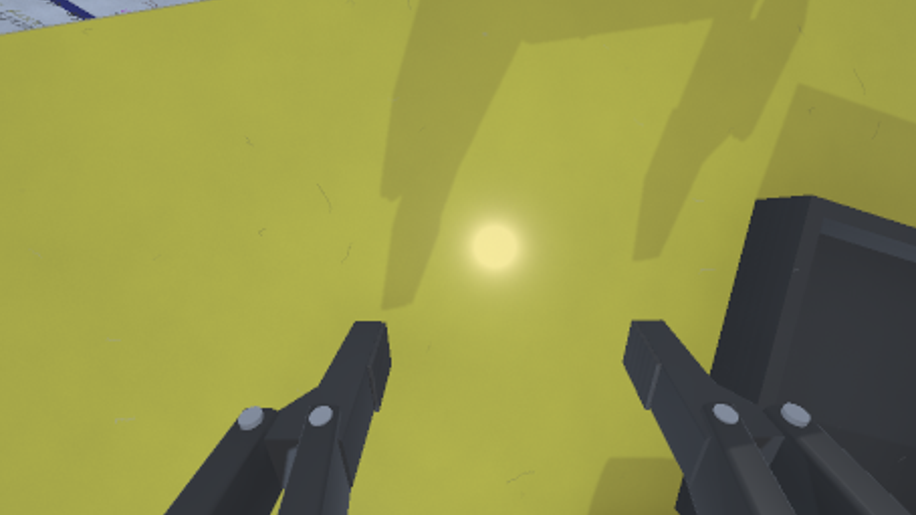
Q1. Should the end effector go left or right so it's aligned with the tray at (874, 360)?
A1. For the tray at (874, 360), it's right.

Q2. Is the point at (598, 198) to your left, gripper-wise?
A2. nope

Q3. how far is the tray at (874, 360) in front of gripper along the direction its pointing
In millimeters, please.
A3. The tray at (874, 360) is 16 mm ahead.

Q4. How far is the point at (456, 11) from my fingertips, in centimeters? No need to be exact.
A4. 11 cm from the fingertips.

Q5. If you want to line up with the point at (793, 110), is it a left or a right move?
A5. right

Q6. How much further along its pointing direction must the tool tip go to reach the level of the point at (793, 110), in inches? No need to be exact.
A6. The point at (793, 110): 2 in.

